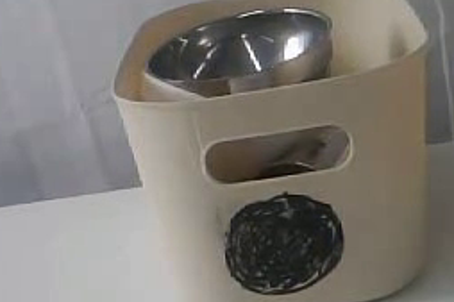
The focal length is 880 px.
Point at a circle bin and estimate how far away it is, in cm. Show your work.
Position in the image: (327, 236)
Endpoints: (141, 178), (424, 125)
Span in pixels = √((424 - 141)² + (178 - 125)²) = 288 px
Actual span ≈ 15.6 cm
Depth = focal length × actual span / span in pixels = 880 × 15.6 / 288 = 47.7 cm
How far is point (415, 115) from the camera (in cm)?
46.6
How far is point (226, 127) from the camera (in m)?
0.450
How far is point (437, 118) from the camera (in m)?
0.765
